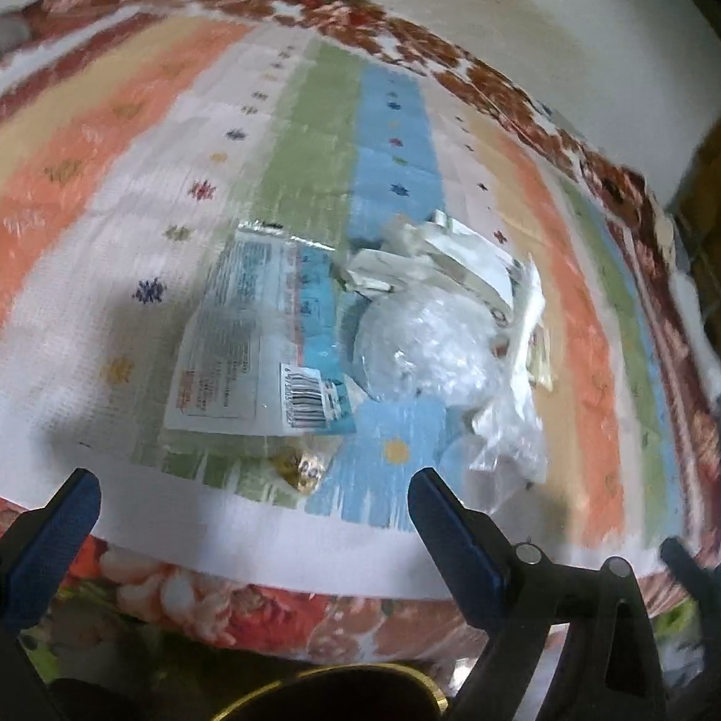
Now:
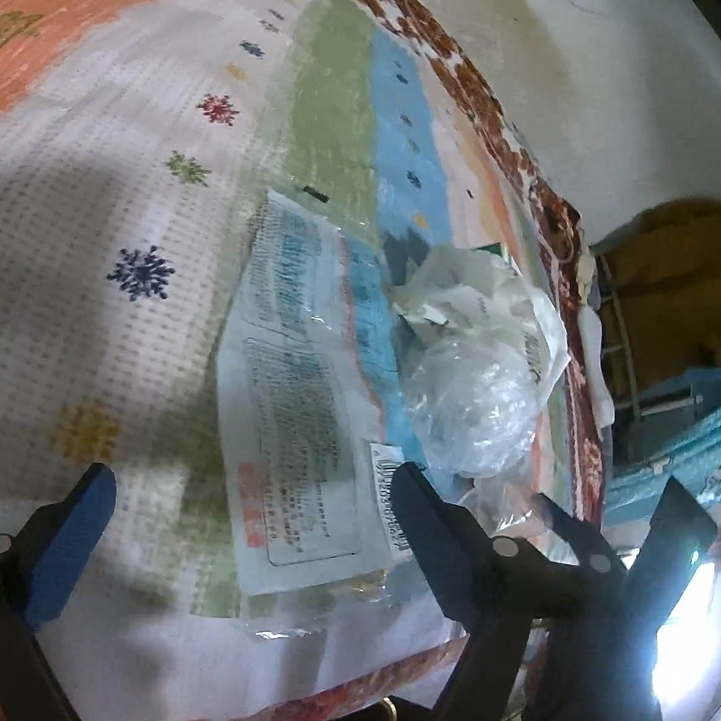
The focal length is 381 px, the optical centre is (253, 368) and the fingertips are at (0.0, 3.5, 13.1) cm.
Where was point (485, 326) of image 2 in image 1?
[415, 279]
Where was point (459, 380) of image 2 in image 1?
[381, 320]
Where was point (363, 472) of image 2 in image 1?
[272, 379]
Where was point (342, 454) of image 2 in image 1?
[251, 366]
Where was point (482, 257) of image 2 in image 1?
[399, 229]
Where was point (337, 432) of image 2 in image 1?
[252, 355]
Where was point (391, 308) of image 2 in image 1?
[343, 287]
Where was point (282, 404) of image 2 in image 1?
[214, 342]
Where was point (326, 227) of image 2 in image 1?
[279, 244]
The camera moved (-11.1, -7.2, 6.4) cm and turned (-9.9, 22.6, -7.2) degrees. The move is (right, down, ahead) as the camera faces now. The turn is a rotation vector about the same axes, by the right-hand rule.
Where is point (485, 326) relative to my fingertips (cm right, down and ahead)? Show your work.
Same point in image 1: (415, 279)
Lens distortion: too large to triangulate
Estimated depth ≈ 16.9 cm
Right of the camera ≈ 11.9 cm
Down from the camera ≈ -2.2 cm
Offset = (right, down, depth) - fingertips = (11.9, -2.2, 16.9) - (0.0, 3.5, 13.1) = (11.9, -5.7, 3.8) cm
Between the fingers? no
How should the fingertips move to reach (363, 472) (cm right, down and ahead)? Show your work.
Same point in image 1: (272, 379)
Lens distortion: small
Without the rotation = (272, 379) rotated by (9.9, -22.6, 7.2) degrees = (118, 303)
Shift in x = 118 - 363 = -245 px
Pixels from centre = 118 - 253 = -135 px
Depth = (focal length * move right - pixels from centre * move ahead) / shift = (381 * (-11.1) - (-135) * 6.4) / (-245) = (-4229.1 - (-864)) / (-245) = -3365.1 / (-245) = 13.7 cm
Right of the camera ≈ 4.2 cm
Down from the camera ≈ 4.0 cm
Offset = (right, down, depth) - fingertips = (4.2, 4.0, 13.7) - (0.0, 3.5, 13.1) = (4.2, 0.5, 0.6) cm
Between the fingers? maybe
